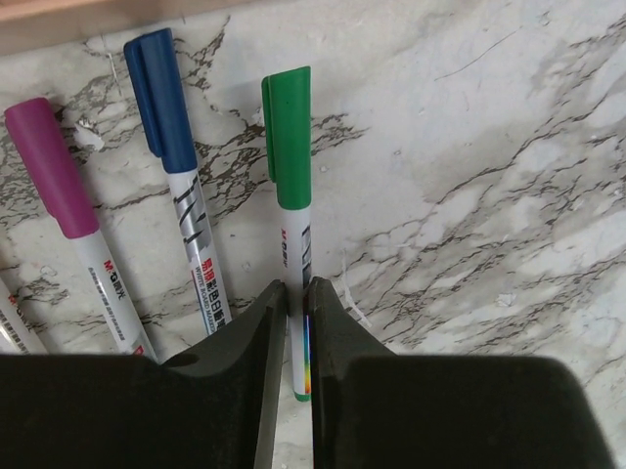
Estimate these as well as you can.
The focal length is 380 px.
To grab the magenta cap seen at x=33, y=129, do I steer left or right?
Options: left | right
Answer: left
Follow the gripper's pointing line: does it get within 1.3 inches of the slim rigid pen seen at x=286, y=90?
Options: No | Yes
Answer: No
